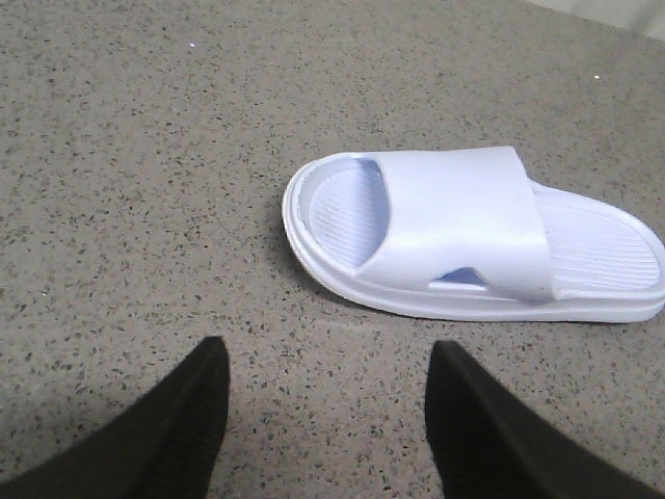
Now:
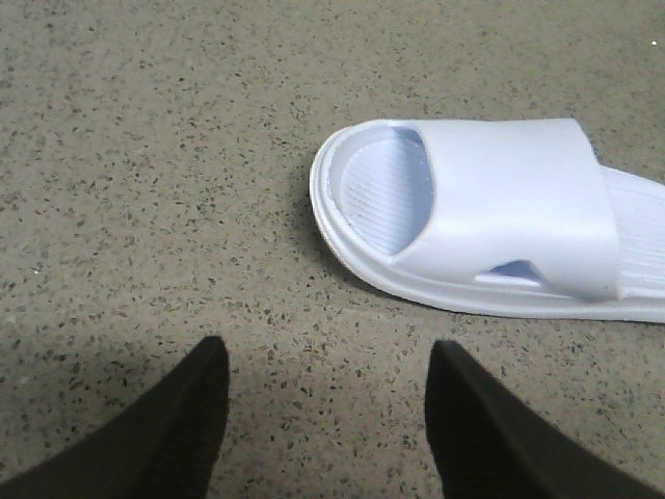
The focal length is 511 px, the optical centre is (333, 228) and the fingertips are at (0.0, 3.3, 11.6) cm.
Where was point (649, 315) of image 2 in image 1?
[591, 315]
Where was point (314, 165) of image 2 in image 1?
[286, 194]
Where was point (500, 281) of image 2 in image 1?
[450, 287]
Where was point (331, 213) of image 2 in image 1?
[301, 233]
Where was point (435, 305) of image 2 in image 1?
[397, 311]
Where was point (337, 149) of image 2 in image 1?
[306, 179]
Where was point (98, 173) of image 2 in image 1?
[96, 207]
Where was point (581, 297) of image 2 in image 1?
[523, 300]
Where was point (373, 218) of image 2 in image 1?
[339, 238]
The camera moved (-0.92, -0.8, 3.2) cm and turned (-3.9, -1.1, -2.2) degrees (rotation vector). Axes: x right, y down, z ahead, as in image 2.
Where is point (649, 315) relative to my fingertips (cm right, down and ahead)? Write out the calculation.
Match in image 1: (591, 315)
Lens distortion: small
With the camera's turn undone = (591, 315) rotated by (3.9, 1.1, 2.2) degrees = (598, 290)
Disparity in x = 598 − 649 = -51 px
Pixels from centre = 598 − 333 = 265 px
Depth = (focal length × move right − pixels from centre × move ahead) / disparity = (511 × (-0.92) − 265 × 3.2) / (-51) = (-470.12 − 848) / (-51) = -1318.12 / (-51) = 25.8 cm
Right of the camera ≈ 15.8 cm
Down from the camera ≈ 4.3 cm
From the fingertips = (right, down, depth) − fingertips = (15.8, 4.3, 25.8) − (0.0, 3.3, 11.6) = (15.8, 1.0, 14.2) cm
Between the fingers? no
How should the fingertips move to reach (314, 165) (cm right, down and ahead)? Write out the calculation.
Match in image 1: (286, 194)
Lens distortion: small
With the camera's turn undone = (286, 194) rotated by (3.9, 1.1, 2.2) degrees = (298, 157)
Disparity in x = 298 − 314 = -16 px
Pixels from centre = 298 − 333 = -35 px
Depth = (focal length × move right − pixels from centre × move ahead) / disparity = (511 × (-0.92) − (-35) × 3.2) / (-16) = (-470.12 − (-112)) / (-16) = -358.12 / (-16) = 22.4 cm
Right of the camera = (x − centre x) × depth / focal length = (314 − 333) × 22.4 / 511 = -0.8 cm
Down from the camera = (y − centre y) × depth / focal length = (165 − 228) × 22.4 / 511 = -2.8 cm
From the fingertips = (right, down, depth) − fingertips = (-0.8, -2.8, 22.4) − (0.0, 3.3, 11.6) = (-0.8, -6.1, 10.8) cm
Between the fingers? no
